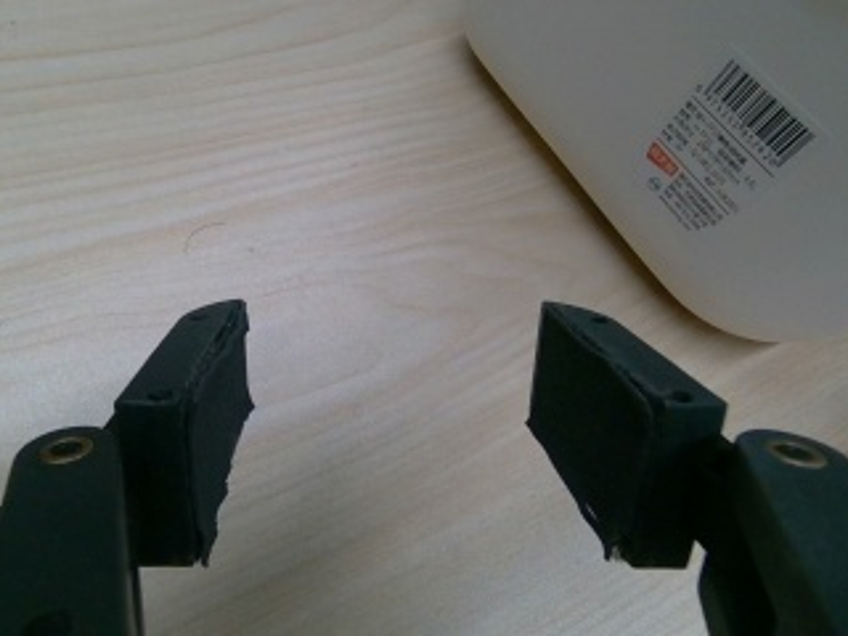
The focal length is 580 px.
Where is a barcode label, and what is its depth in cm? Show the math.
Location: (735, 88)
Opposite edges: (719, 76), (796, 150)
Size in pixels = sqrt((796 - 719)**2 + (150 - 76)**2) = 107 px
Physical size ~ 2.3 cm
Depth = focal length * physical size / size in pixels = 580 * 2.3 / 107 = 12.5 cm
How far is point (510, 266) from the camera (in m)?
0.170
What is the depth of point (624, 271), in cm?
17.7
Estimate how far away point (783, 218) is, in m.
0.128
